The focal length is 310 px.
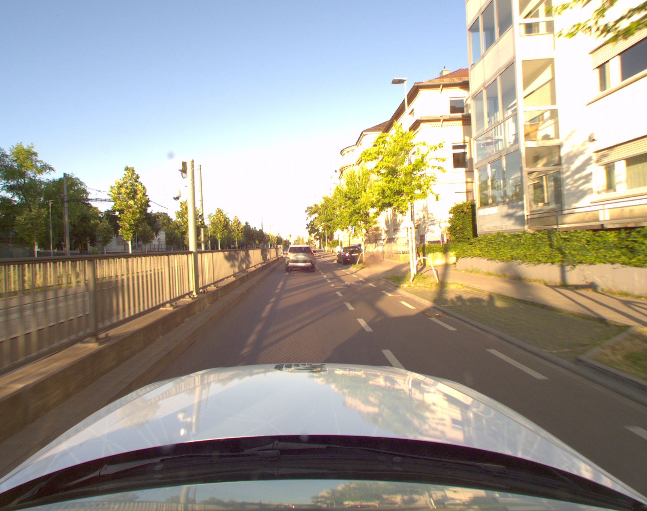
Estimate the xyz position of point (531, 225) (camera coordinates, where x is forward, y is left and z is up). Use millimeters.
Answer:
(11094, -6835, 997)

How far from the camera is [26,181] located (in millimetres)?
52216

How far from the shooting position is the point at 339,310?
745cm

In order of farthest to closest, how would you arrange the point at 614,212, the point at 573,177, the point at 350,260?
the point at 350,260
the point at 573,177
the point at 614,212

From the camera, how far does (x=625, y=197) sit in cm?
949

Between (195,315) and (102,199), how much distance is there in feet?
103

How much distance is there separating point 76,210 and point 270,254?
5759 centimetres

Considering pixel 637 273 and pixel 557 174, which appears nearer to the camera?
pixel 637 273

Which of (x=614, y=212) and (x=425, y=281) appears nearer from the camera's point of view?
(x=614, y=212)

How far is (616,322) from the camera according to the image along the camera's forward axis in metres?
5.67

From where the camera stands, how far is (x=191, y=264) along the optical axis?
6.70 m

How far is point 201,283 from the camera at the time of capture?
722 centimetres

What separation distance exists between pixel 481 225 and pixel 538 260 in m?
4.46

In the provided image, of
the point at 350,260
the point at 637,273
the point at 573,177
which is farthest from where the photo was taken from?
the point at 350,260

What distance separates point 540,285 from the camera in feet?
31.1

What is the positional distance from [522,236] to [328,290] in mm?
6848

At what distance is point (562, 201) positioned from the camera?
37.5 feet

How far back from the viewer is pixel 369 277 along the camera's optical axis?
15.2 meters

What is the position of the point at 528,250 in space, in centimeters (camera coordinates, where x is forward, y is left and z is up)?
(1060, -641, 19)

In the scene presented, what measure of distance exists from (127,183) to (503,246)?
723 inches

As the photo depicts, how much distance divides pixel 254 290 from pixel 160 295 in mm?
5692

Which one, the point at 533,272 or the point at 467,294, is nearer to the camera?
the point at 467,294

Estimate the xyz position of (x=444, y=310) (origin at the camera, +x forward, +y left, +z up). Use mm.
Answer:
(7416, -2668, -1226)
